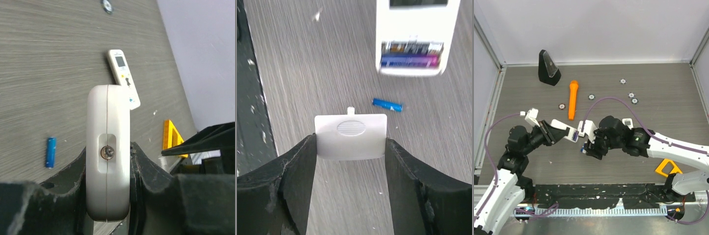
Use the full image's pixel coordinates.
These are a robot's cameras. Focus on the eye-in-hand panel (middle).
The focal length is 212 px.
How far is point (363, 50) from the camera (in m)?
0.305
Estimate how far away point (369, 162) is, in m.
0.299
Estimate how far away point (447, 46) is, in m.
0.148
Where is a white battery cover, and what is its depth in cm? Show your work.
Pixel: (352, 128)
Endpoints: (315, 133), (386, 133)
Size in the image = 386 - 315 = 71 px
Actual size ~ 4.9 cm
Distance = focal length * actual size / size in the image = 212 * 4.9 / 71 = 14.6 cm
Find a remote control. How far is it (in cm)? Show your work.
Pixel: (417, 29)
Endpoints: (375, 37), (451, 38)
Size in the image = sqrt((451 - 375)**2 + (38 - 37)**2) = 76 px
Actual size ~ 5.3 cm
Distance = focal length * actual size / size in the image = 212 * 5.3 / 76 = 14.8 cm
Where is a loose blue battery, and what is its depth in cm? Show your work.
Pixel: (387, 104)
Endpoints: (372, 101), (402, 108)
Size in the image = sqrt((402 - 372)**2 + (108 - 101)**2) = 31 px
Actual size ~ 4.3 cm
Distance = focal length * actual size / size in the image = 212 * 4.3 / 31 = 29.4 cm
